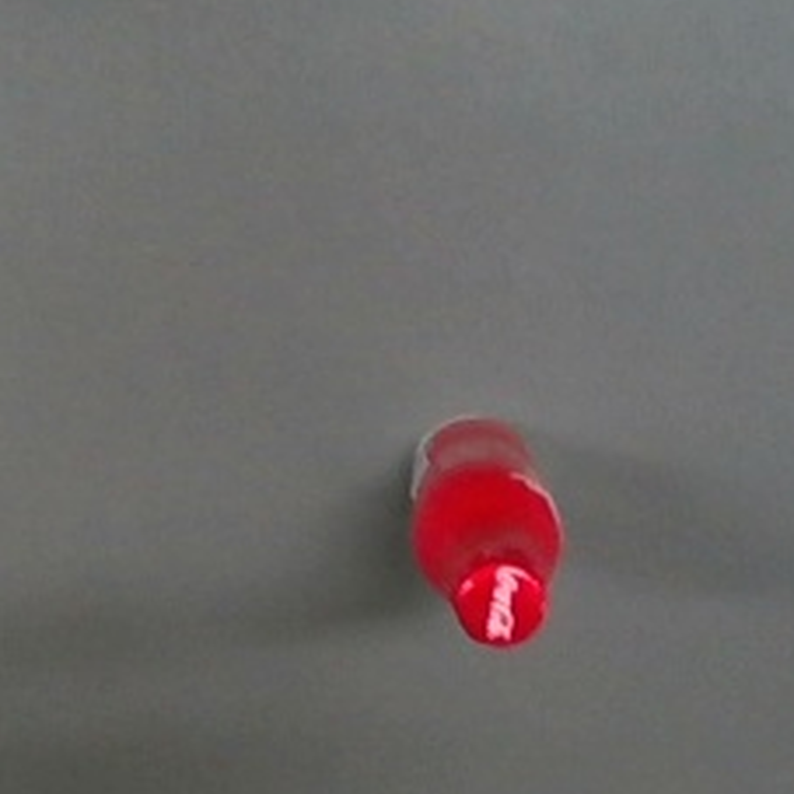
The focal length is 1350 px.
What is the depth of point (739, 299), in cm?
56.1
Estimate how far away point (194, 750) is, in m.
0.623
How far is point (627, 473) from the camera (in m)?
0.581
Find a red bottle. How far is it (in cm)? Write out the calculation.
Position in the image: (487, 522)
Endpoints: (414, 531), (561, 531)
Span in the image = 561 - 414 = 147 px
Physical span ≈ 5.1 cm
Depth = focal length × physical span / span in the image = 1350 × 5.1 / 147 = 46.8 cm
